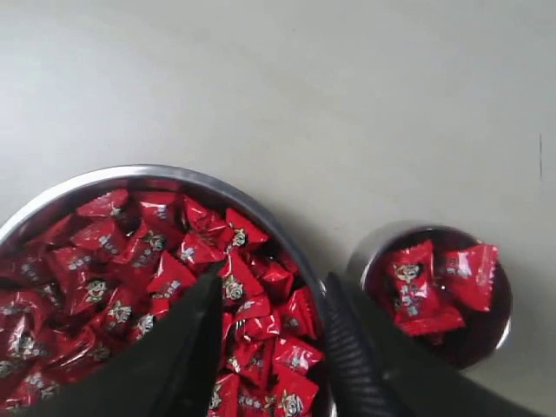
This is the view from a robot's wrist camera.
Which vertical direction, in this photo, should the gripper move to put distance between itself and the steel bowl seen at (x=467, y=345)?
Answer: Up.
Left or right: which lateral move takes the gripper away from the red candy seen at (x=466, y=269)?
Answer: Left.
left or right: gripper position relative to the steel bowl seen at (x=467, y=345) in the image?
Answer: Left.
